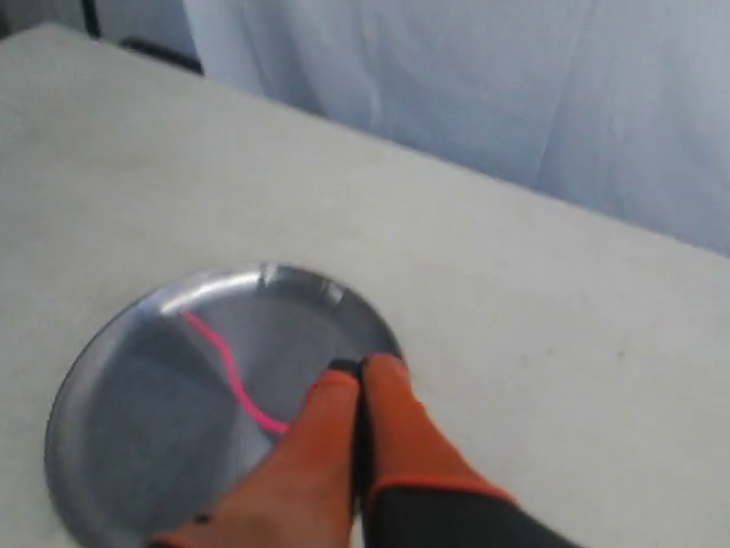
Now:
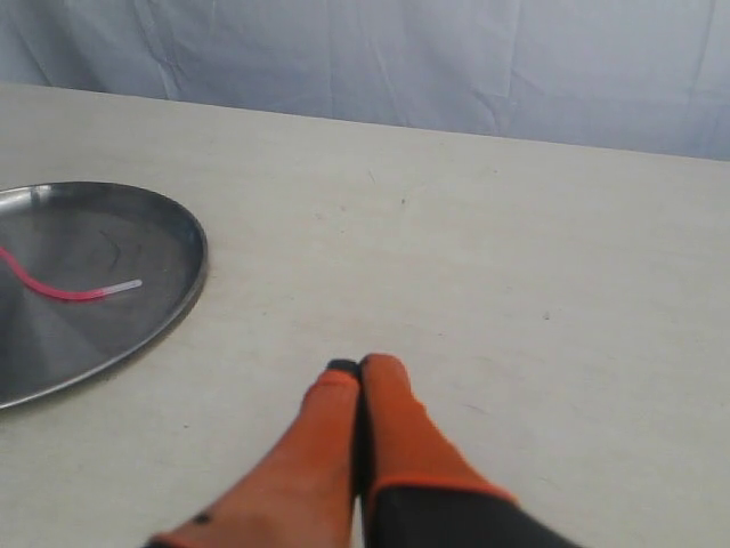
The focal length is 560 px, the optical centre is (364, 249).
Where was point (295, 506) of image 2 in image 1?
on the gripper
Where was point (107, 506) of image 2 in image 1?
out of view
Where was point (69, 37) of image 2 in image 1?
[291, 35]
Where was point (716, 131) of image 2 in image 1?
out of view
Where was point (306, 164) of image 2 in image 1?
[518, 273]
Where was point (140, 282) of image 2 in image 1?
hidden
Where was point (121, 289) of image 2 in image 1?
hidden
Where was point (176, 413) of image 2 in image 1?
out of view
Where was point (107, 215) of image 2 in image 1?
[318, 313]
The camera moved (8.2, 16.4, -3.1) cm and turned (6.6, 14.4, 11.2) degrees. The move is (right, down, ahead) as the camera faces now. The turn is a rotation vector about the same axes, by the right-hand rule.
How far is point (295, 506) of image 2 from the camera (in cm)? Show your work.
In image 1: it moves with the camera, so can't triangulate
Estimated depth ~ 6.6 cm
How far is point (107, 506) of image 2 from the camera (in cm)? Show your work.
In image 1: out of view, so can't triangulate
Estimated depth ~ 28.3 cm
